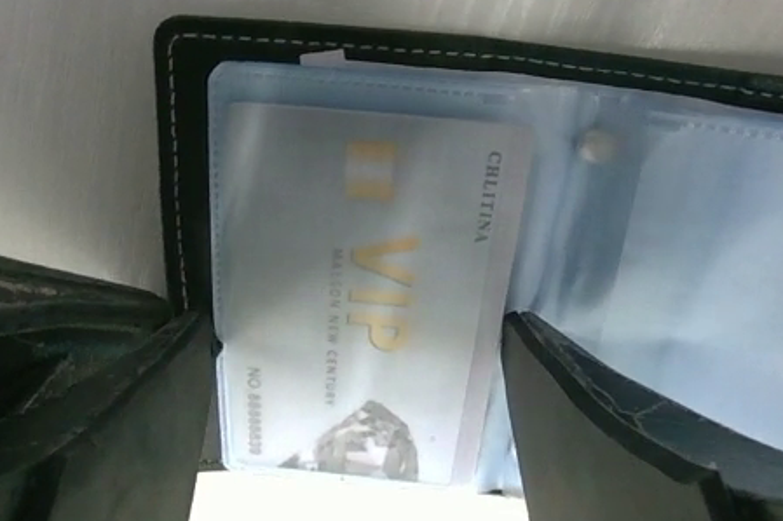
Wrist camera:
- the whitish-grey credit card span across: 6 cm
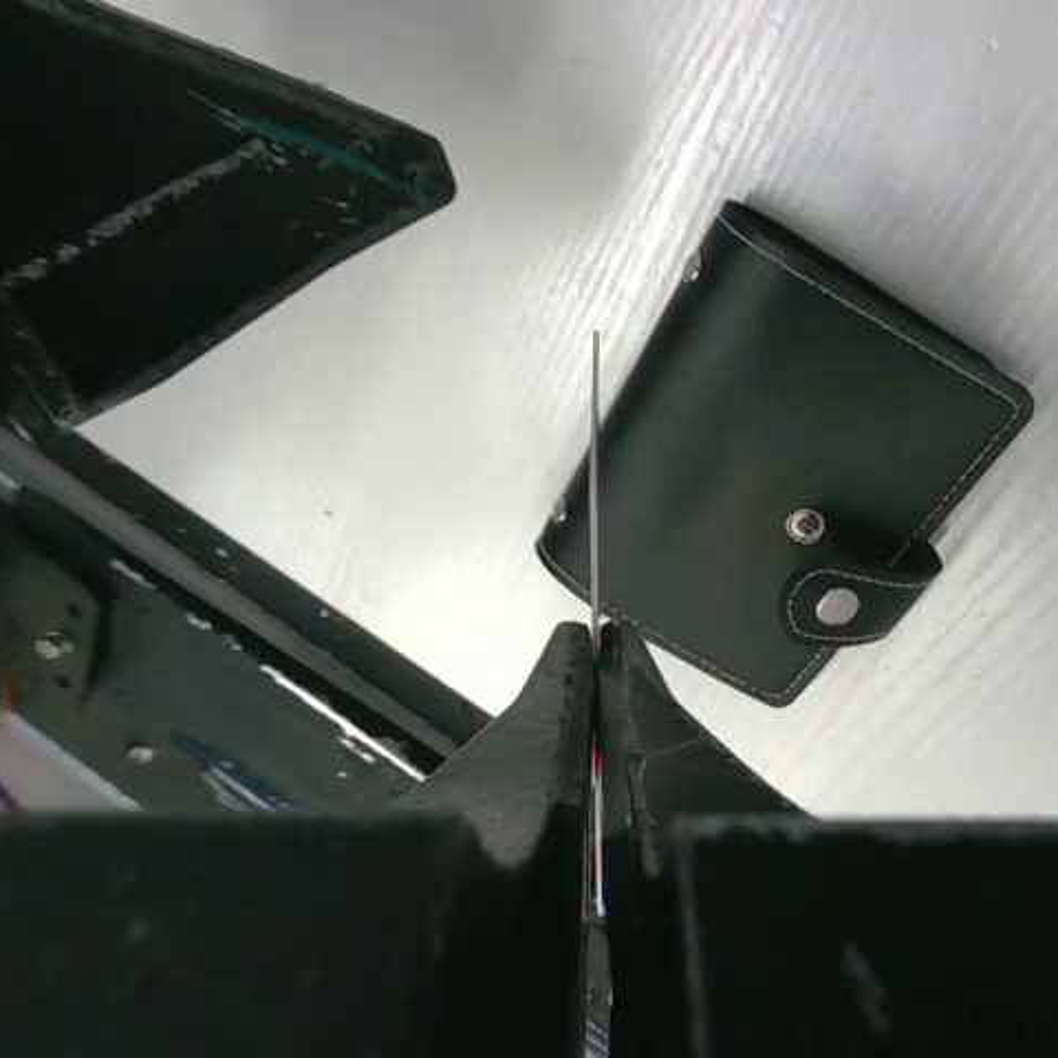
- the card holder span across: 8 cm
